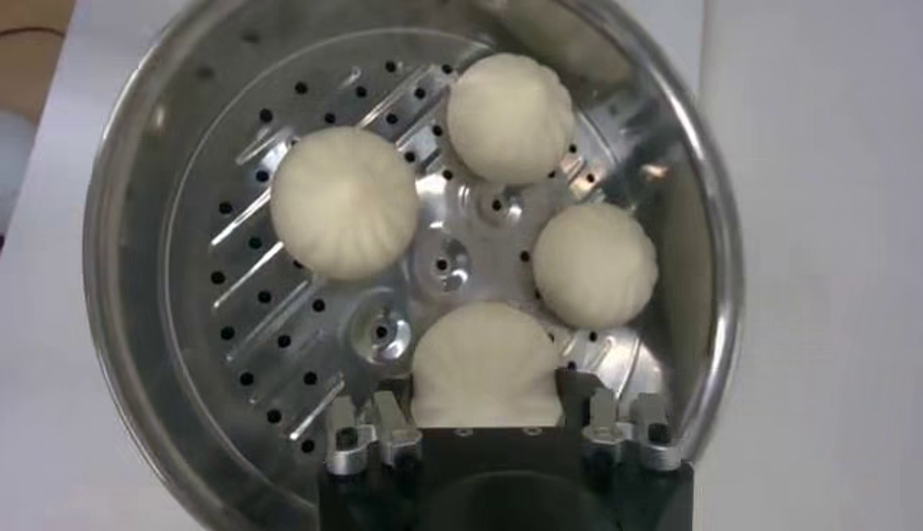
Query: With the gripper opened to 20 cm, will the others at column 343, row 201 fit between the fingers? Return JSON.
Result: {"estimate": true}
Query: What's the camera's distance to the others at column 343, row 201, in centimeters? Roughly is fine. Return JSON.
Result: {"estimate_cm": 21}
